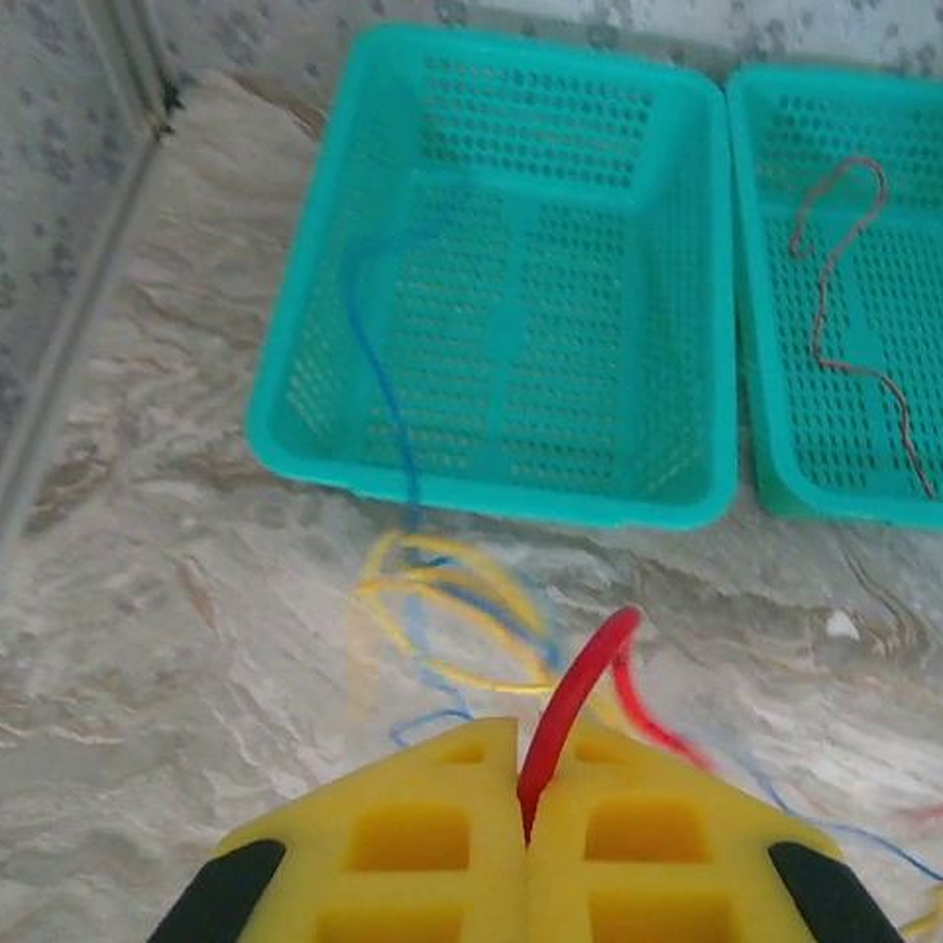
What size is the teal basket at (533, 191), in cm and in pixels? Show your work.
Actual size ≈ 26.1 cm
Edges: (296, 247), (732, 307)
Apparent size = √((732 - 296)² + (307 - 247)²) = 440 px
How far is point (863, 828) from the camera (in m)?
0.450
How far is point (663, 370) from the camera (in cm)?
51.4
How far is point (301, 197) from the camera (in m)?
0.598
